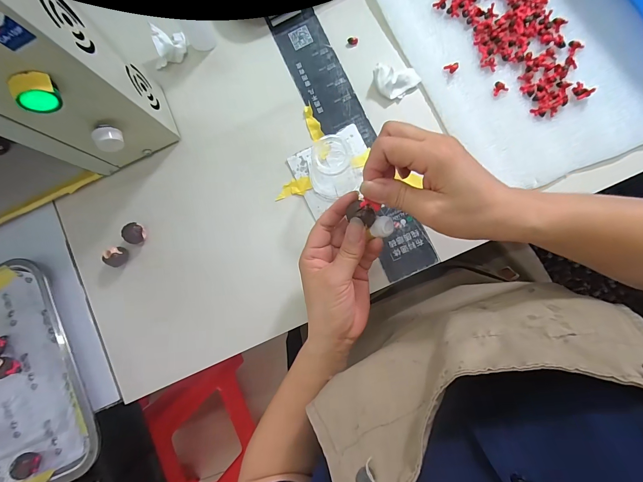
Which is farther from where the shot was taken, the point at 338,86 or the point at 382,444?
the point at 338,86

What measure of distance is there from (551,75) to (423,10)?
161 mm

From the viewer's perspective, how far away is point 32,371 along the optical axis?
0.368 metres

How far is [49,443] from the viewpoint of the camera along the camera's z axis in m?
0.362

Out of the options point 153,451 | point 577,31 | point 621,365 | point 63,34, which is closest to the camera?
point 621,365

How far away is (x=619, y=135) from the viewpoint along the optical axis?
0.320 m

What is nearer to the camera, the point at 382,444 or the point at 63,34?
the point at 382,444

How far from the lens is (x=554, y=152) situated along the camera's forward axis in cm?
32.7

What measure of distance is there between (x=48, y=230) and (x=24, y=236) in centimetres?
3.4

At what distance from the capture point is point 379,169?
232 mm

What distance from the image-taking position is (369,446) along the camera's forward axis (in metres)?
0.210

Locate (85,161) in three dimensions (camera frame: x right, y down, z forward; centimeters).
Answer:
(-27.3, -9.2, 35.2)

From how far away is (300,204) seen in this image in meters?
0.357

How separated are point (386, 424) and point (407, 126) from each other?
22.1cm

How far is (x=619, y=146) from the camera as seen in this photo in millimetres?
320

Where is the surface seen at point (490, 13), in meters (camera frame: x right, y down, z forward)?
(0.191, -0.257, 0.344)

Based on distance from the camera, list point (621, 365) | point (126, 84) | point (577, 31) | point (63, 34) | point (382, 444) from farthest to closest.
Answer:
point (577, 31), point (126, 84), point (63, 34), point (382, 444), point (621, 365)

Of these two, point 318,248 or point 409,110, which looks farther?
point 409,110

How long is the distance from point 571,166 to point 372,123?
0.713ft

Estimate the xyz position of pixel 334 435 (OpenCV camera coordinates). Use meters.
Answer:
(0.010, 0.147, 0.230)

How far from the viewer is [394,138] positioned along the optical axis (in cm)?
21.9

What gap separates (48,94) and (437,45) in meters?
0.383

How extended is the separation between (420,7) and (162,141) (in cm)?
34.5
